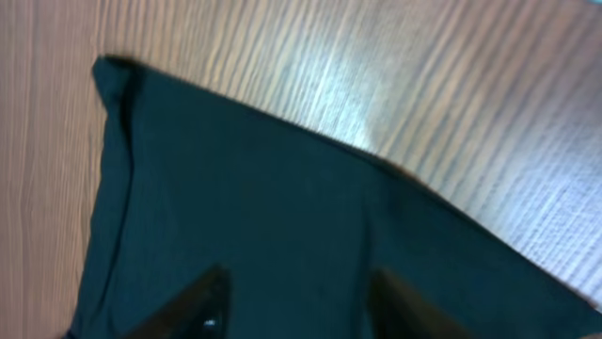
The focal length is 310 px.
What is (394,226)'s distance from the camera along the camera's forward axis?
0.239 metres

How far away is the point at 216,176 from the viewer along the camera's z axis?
0.282 meters

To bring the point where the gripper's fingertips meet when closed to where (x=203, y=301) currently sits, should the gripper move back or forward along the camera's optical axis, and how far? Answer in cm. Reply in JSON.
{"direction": "back", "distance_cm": 2.5}

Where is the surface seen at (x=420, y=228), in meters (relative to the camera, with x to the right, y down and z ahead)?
(0.094, 0.046, 0.233)

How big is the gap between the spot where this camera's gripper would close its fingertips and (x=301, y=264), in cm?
18.9

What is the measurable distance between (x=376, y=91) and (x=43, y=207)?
42.3cm

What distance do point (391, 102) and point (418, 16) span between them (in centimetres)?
5.7

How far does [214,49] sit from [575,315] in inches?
13.11

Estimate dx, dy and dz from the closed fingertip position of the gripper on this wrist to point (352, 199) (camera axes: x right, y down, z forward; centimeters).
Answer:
(4.4, -1.0, 15.1)

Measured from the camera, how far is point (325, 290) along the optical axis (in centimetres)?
27.5

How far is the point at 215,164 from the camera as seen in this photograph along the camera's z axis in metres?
0.279

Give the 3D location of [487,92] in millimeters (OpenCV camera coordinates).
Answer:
(124, -49, 198)

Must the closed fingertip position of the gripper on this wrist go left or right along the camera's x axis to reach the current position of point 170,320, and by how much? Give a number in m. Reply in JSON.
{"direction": "left", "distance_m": 0.025}

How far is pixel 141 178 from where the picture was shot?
31.2 centimetres

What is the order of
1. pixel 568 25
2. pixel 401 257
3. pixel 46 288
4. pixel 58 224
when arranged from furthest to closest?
pixel 46 288, pixel 58 224, pixel 401 257, pixel 568 25

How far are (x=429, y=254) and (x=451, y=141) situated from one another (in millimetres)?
89

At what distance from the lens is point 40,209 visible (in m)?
0.383

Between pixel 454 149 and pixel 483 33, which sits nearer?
pixel 483 33

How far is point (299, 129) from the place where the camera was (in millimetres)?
246

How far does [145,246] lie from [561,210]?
374 millimetres

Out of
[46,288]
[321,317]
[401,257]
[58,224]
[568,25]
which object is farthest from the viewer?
[46,288]

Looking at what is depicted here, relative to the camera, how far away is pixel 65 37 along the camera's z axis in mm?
301

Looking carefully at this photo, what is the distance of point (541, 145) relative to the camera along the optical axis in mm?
196

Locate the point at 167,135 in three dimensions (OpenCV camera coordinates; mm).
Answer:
(-123, -31, 288)

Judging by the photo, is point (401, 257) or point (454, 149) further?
point (401, 257)

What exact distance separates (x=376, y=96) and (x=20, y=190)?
0.452 m

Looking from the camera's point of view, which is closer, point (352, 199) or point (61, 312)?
point (352, 199)
